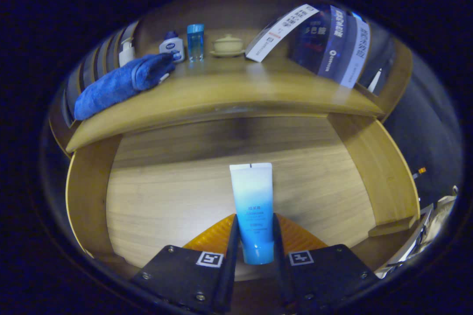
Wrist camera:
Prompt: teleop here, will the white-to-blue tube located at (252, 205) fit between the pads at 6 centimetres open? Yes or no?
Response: yes

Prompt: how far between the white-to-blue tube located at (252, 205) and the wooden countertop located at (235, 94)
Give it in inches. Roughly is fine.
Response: ~5 inches

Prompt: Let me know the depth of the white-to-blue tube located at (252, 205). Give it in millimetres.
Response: ~123 millimetres

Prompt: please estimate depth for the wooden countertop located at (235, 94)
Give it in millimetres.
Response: ~128 millimetres

